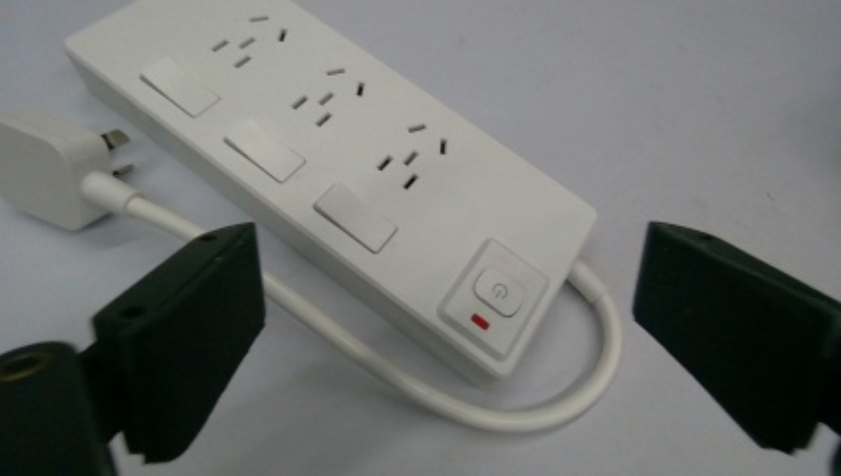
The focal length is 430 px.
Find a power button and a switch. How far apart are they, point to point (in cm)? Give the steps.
Power button: at (498, 290), depth ≈ 15.5 cm
Switch: at (173, 80), depth ≈ 16.9 cm
Gap in the image plane ≈ 15.0 cm
Depth gap = 16.9 - 15.5 = 1.4 cm
Total distance = √(gap in the image plane² + depth gap²) = √(15.0² + 1.4²) = 15.1 cm
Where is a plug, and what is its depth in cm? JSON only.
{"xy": [54, 153], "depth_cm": 13.8}
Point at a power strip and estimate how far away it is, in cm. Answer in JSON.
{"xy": [413, 207], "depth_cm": 16.5}
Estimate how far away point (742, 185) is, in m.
0.235
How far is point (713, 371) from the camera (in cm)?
8.0
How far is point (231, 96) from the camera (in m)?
0.172
